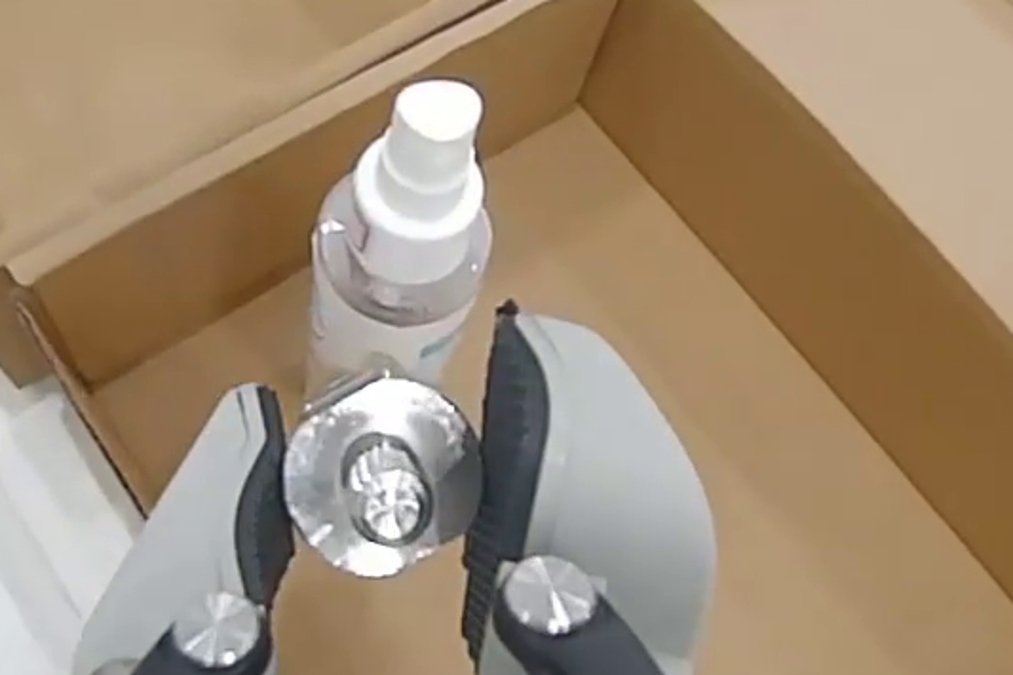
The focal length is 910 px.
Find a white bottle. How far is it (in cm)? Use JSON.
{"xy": [400, 242], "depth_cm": 17.8}
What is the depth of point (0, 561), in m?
0.261
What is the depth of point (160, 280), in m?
0.252
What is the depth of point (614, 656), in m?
0.084
